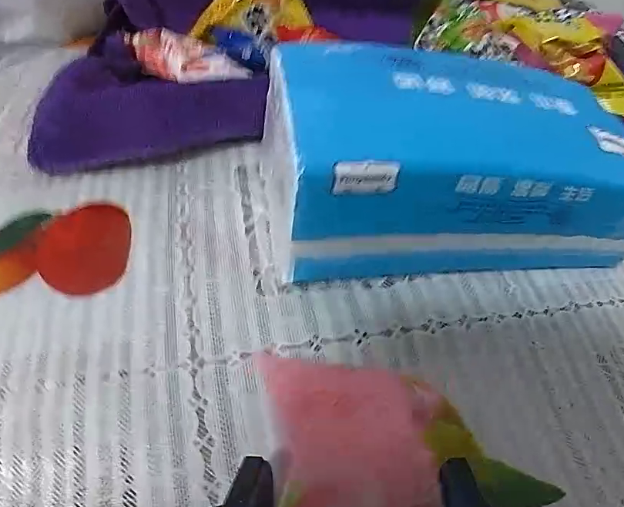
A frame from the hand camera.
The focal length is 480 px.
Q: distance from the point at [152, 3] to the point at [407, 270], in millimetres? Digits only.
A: 293
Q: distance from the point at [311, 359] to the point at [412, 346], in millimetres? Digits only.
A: 35
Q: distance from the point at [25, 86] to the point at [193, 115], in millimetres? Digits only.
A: 175
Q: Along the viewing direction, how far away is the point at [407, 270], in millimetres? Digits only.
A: 169
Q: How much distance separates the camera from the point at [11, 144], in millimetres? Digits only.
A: 223
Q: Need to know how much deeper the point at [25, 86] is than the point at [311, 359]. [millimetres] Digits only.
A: 124
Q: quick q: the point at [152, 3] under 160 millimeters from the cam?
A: No
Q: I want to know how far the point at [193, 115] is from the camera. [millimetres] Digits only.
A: 198
